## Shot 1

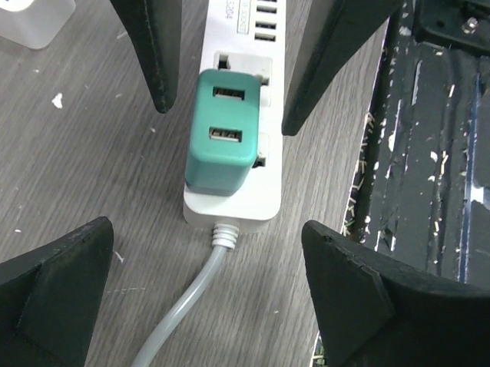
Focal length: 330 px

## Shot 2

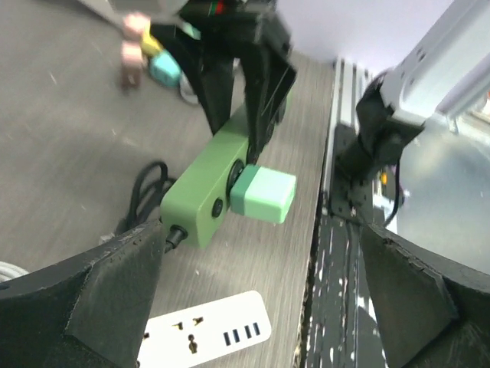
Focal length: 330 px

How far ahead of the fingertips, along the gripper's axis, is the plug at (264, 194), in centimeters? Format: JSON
{"result_cm": 7.8}
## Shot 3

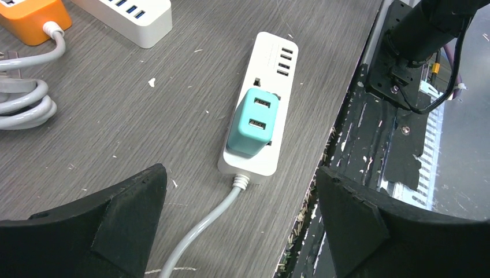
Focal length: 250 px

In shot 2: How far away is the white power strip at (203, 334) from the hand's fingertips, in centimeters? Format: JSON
{"result_cm": 20.1}
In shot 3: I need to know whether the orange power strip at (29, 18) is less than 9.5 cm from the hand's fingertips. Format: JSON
{"result": false}
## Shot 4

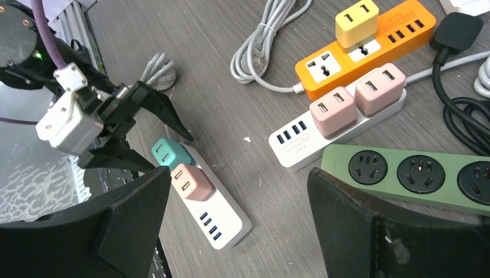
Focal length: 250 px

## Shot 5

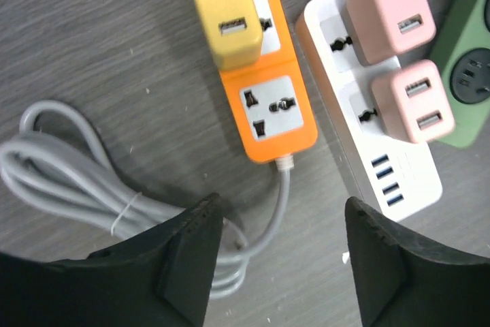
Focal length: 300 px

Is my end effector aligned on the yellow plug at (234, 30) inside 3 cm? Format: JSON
{"result": false}
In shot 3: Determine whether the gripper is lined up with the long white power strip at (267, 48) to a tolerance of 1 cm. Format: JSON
{"result": false}
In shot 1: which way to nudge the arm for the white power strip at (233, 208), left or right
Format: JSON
{"result": "right"}
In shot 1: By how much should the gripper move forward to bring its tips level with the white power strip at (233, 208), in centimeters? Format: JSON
{"result_cm": 1.3}
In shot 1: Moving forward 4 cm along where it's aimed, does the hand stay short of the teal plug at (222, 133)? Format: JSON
{"result": false}
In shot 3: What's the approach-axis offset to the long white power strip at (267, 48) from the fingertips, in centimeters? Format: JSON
{"result_cm": 16.2}
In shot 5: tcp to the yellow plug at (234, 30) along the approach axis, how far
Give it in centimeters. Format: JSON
{"result_cm": 4.9}
